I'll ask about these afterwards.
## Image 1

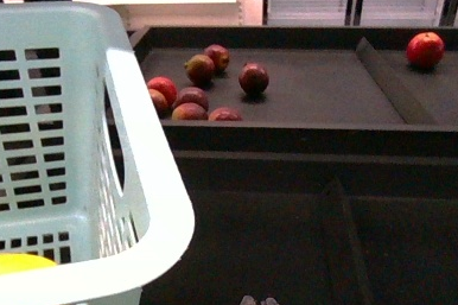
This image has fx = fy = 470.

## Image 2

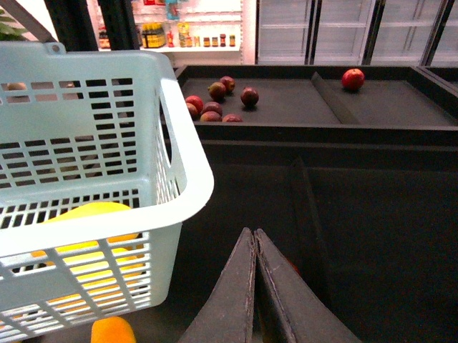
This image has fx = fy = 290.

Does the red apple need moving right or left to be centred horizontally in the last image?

left

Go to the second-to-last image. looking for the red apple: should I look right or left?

right

